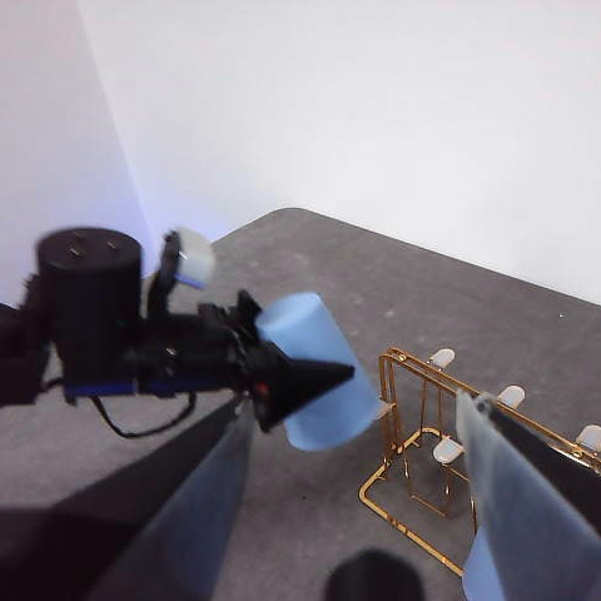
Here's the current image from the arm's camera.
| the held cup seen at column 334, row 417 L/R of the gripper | left |
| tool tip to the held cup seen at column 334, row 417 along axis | 0.279 m |
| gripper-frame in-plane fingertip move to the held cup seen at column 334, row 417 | left 0.025 m, down 0.185 m |
